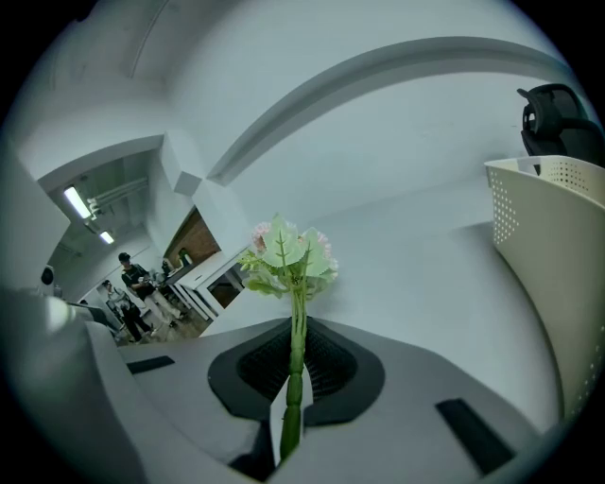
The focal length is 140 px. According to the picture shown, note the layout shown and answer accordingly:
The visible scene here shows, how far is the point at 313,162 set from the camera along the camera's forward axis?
0.839m

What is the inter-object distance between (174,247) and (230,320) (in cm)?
381.2

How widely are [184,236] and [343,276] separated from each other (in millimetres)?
3047

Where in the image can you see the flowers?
(284, 255)

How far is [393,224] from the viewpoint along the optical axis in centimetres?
41.2

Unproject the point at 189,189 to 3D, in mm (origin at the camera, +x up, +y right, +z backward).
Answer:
(551, -1145, -1183)

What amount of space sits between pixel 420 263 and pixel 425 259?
0.59 inches

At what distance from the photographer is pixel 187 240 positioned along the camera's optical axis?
2.292m

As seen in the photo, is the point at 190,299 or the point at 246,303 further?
the point at 190,299

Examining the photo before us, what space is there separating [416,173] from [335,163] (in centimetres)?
47.7

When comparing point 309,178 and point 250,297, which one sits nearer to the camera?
point 250,297

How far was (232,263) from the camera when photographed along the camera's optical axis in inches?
40.57

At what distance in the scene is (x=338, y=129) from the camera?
0.683 m

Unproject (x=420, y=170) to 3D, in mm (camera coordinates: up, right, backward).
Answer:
(405, 653, -607)

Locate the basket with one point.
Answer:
[549,246]

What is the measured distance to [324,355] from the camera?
0.079m

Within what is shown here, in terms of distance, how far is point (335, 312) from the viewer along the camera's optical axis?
0.229 meters

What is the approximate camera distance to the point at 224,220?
1241 millimetres

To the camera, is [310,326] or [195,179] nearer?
[310,326]
